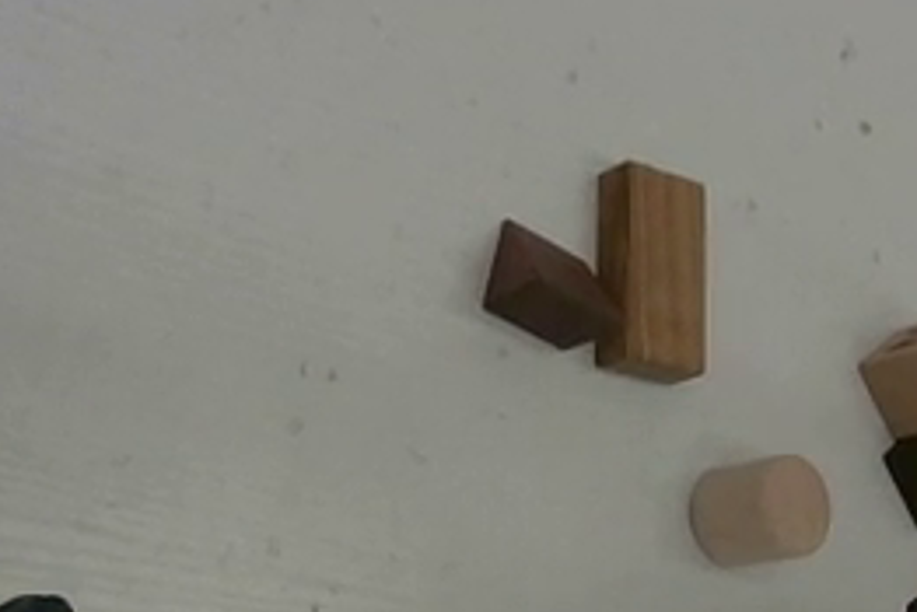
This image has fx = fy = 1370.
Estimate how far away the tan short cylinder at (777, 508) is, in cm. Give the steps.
Physical size ≈ 4.0 cm
Endpoints: (691, 523), (829, 500)
Apparent size = √((829 - 691)² + (523 - 500)²) = 140 px
Depth = focal length · physical size / apparent size = 1370 · 4.0 / 140 = 39.1 cm
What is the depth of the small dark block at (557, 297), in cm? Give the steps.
Physical size ≈ 3.7 cm
Endpoints: (493, 262), (613, 328)
Apparent size = √((613 - 493)² + (328 - 262)²) = 137 px
Depth = focal length · physical size / apparent size = 1370 · 3.7 / 137 = 37.0 cm
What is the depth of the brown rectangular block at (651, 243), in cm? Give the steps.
Physical size ≈ 6.3 cm
Endpoints: (651, 166), (651, 379)
Apparent size = 379 - 166 = 213 px
Depth = focal length · physical size / apparent size = 1370 · 6.3 / 213 = 40.5 cm
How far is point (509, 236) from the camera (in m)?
0.369
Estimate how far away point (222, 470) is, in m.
0.317
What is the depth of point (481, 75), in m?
0.381
